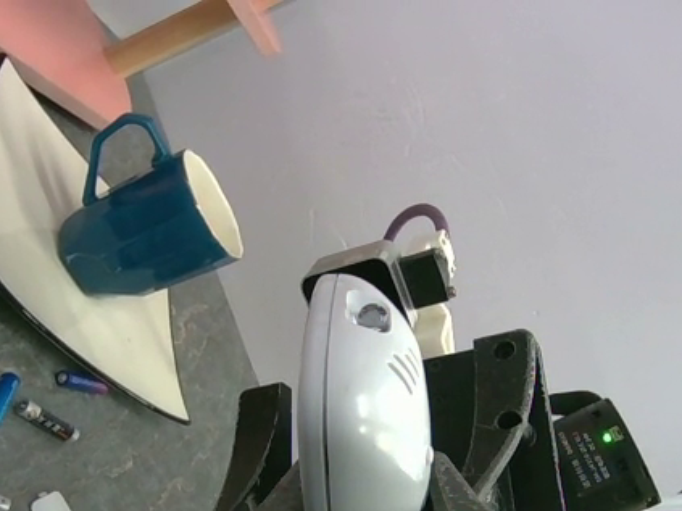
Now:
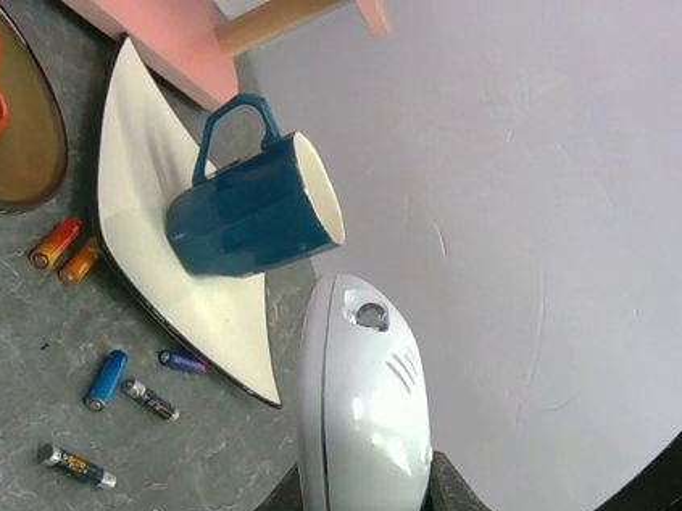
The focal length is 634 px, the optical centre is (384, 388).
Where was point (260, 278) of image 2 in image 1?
[162, 295]
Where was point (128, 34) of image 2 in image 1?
[6, 55]
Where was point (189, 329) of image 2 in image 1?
[87, 349]
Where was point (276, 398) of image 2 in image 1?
[185, 416]
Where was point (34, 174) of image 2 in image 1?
out of view
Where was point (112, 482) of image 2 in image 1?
[6, 506]
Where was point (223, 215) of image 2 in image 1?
[116, 233]
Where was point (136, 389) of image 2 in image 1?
[30, 410]
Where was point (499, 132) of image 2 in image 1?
[397, 147]
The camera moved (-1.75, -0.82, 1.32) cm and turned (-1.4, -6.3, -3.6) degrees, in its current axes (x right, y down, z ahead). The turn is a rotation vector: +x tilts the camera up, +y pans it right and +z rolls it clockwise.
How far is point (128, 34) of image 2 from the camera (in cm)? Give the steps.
In image 1: (6, 55)
Lens distortion: small
With the camera's turn undone = (6, 55) rotated by (1.4, 6.3, 3.6) degrees = (111, 34)
Parallax in x = 111 - 128 = -17 px
Pixels from centre = 111 - 384 = -273 px
Depth = (focal length * move right - pixels from centre * move ahead) / parallax = (634 * (-1.75) - (-273) * 1.32) / (-17) = (-1109.5 - (-360.36)) / (-17) = -749.14 / (-17) = 44.1 cm
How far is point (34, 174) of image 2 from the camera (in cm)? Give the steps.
In image 1: out of view, so can't triangulate
Depth: about 26.6 cm
